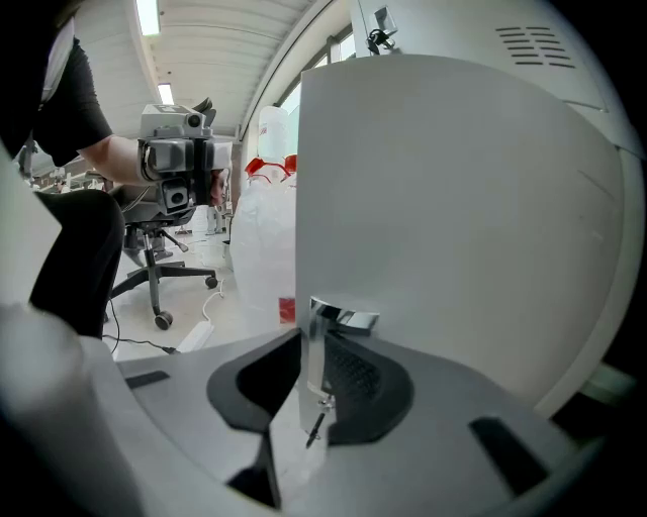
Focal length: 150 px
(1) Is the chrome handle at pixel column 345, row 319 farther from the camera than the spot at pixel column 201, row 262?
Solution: No
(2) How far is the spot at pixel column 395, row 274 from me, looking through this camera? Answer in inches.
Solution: Roughly 3.5 in from the viewpoint.
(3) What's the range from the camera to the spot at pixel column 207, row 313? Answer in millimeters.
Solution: I'd say 533 mm.
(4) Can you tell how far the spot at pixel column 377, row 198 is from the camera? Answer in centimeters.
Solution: Roughly 8.9 cm.
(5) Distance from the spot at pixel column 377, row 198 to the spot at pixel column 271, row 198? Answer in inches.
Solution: Around 7.3 in, point to point.
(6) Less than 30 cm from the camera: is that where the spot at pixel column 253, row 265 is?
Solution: Yes
